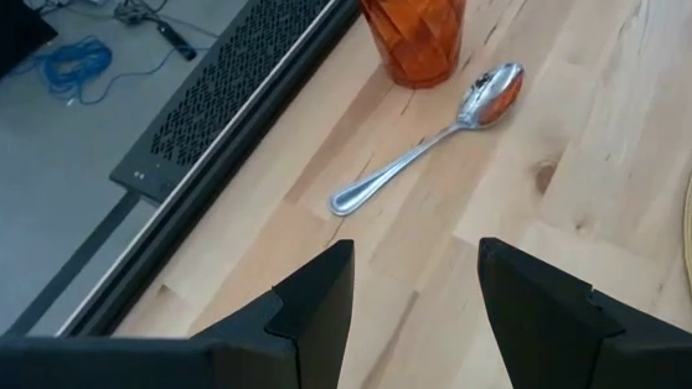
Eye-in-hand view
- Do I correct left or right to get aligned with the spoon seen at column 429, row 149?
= right
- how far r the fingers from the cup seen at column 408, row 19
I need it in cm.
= 22.0
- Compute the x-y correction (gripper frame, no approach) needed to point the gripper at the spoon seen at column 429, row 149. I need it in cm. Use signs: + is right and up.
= 2.7, -2.4
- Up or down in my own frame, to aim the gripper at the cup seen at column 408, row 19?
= up
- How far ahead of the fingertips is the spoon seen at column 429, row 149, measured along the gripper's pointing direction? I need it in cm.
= 21.6
